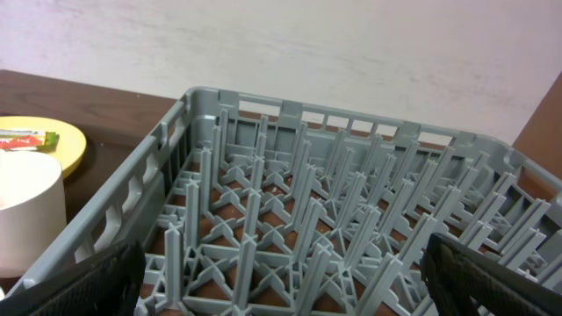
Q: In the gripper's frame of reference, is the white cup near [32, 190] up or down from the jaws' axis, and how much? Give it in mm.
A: down: 39 mm
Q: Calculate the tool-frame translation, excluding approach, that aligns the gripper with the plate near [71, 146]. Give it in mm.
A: left: 279 mm; down: 73 mm
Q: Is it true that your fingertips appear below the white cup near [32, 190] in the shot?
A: yes
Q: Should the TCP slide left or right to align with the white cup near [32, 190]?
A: left
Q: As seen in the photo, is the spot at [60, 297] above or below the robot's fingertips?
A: below
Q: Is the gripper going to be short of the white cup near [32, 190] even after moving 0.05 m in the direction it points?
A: yes
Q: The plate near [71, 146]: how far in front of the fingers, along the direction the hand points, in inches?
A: 10.9 in
